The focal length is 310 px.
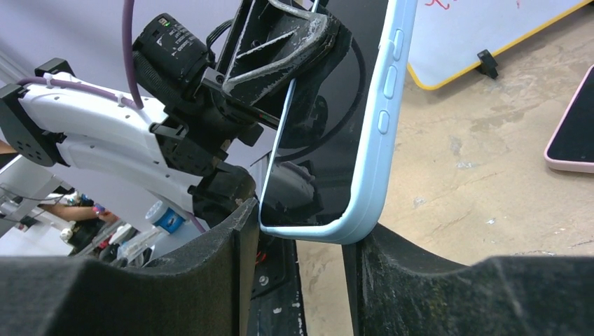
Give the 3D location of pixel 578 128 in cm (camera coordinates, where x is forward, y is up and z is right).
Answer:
(28.3, 4.2, 26.0)

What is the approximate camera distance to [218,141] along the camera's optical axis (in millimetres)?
313

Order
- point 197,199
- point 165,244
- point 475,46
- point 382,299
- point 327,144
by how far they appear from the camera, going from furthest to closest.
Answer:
point 165,244, point 475,46, point 197,199, point 327,144, point 382,299

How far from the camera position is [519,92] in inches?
14.88

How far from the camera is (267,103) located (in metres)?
0.19

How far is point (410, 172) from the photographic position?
40.5 cm

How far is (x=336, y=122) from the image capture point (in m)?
0.11

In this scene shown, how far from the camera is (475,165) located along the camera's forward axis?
1.133 ft

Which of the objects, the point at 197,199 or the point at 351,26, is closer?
the point at 351,26

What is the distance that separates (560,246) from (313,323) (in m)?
0.24

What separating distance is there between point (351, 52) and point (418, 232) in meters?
0.27

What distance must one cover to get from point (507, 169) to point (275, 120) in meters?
0.26

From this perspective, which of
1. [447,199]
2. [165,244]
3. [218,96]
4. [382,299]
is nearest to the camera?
[382,299]

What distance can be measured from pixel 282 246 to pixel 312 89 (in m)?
0.34

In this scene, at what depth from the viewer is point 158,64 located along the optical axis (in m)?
0.25

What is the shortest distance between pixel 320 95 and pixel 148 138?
262 millimetres

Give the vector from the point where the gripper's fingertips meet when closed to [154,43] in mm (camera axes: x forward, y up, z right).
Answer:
(91, 118, -117)

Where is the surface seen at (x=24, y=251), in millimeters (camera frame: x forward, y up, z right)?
(2284, -597, -2116)

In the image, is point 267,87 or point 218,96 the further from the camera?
point 218,96

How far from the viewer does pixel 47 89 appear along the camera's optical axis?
34.6 cm

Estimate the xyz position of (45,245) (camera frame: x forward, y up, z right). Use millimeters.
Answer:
(2374, -571, -2030)

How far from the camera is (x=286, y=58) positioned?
0.15 metres

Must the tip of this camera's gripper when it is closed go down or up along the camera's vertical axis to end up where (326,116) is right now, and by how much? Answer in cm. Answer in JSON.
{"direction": "up", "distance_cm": 3.7}

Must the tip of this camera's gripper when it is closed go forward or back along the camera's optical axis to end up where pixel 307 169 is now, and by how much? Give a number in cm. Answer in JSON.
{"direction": "back", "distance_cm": 3.5}

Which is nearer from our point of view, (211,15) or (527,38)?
(527,38)

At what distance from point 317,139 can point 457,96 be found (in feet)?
1.36

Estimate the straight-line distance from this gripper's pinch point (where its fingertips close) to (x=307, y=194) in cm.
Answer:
4.2
